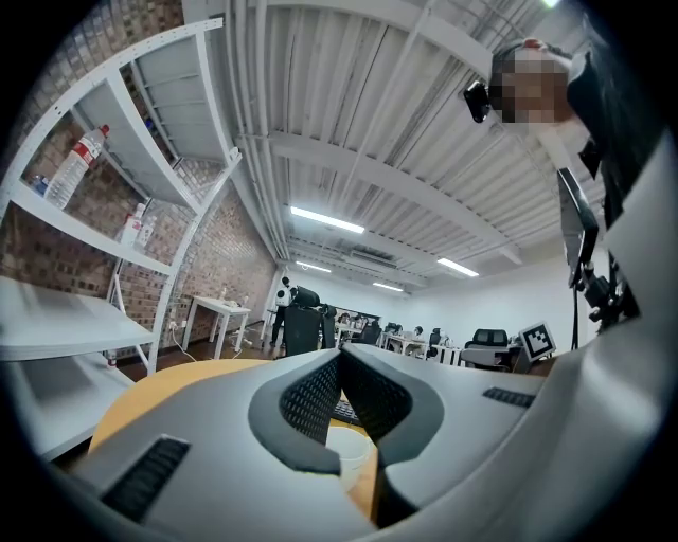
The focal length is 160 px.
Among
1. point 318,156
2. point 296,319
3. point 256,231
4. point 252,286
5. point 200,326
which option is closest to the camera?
point 296,319

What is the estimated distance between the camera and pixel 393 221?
2896 millimetres

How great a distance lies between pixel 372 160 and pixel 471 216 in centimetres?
173.8

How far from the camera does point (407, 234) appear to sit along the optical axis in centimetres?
318.0

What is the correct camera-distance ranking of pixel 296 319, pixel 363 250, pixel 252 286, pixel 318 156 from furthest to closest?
pixel 363 250
pixel 252 286
pixel 318 156
pixel 296 319

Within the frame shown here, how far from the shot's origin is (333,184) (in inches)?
91.87

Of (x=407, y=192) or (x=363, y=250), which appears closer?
(x=407, y=192)

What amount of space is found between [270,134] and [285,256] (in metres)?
3.434

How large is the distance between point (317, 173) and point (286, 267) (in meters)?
2.979

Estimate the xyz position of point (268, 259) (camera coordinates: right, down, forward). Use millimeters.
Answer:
(-2064, -314, 4321)

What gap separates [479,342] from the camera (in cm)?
110.5

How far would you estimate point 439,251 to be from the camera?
3443 millimetres

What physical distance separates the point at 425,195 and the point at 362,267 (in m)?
2.839

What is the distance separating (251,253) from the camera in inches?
122.88

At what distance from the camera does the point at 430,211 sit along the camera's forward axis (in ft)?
7.784

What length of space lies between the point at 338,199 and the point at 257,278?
2840 mm

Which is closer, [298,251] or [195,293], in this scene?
[195,293]

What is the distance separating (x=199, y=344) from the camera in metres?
1.755

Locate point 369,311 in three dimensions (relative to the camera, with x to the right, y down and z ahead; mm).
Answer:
(854, 1244, 4719)

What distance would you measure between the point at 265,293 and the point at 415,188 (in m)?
4.884

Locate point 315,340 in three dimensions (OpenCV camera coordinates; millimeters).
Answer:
(-246, 665, 1444)

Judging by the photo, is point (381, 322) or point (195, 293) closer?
point (195, 293)

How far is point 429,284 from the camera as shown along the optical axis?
474.2cm
